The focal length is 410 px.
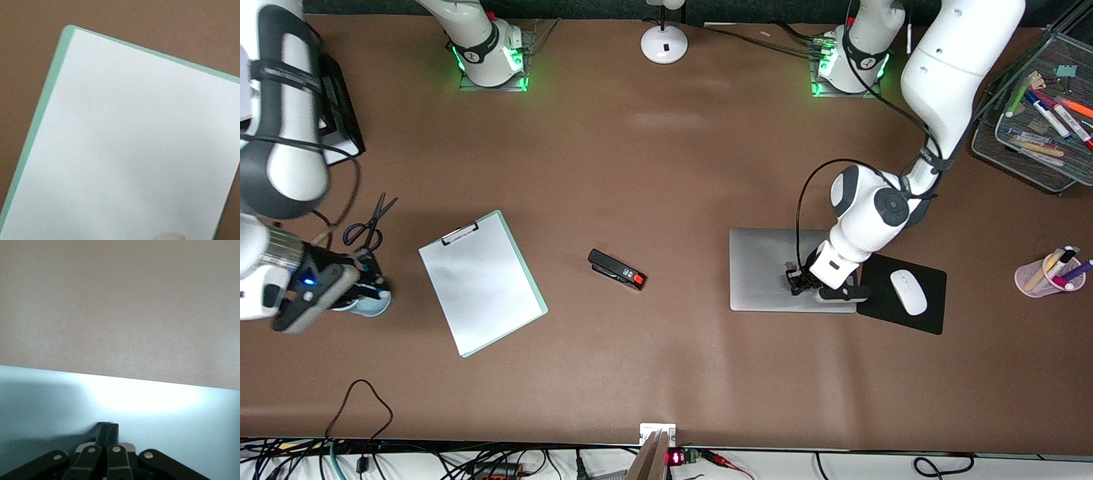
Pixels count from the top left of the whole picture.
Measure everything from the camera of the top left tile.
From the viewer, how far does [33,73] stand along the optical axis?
46.9 centimetres

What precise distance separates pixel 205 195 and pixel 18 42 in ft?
0.855

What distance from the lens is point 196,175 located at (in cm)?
40.9

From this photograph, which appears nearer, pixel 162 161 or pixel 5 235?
pixel 162 161

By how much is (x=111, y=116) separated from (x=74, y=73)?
6.3 cm

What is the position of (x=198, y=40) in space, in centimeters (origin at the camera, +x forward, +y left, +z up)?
(41.9, -8.1, 8.2)

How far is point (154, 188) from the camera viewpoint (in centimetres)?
42.1

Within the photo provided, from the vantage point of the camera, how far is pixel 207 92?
0.411m

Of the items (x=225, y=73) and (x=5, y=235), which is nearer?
(x=225, y=73)

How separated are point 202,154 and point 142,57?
118 mm

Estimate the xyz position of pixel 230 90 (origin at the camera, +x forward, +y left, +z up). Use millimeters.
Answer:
(405, -110, 30)

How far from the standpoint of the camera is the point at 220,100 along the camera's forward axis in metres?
0.407

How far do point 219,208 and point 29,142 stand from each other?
21.3 centimetres

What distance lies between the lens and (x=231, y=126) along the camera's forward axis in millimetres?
402

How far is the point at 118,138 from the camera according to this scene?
43.5cm

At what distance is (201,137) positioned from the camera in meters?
0.411

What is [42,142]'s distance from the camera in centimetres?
46.0

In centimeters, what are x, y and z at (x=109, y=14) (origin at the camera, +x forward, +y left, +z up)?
(44.9, 1.0, 11.2)

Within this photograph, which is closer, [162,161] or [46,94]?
[162,161]

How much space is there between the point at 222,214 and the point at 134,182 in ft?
0.311

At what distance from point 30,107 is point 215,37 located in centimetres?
21.1
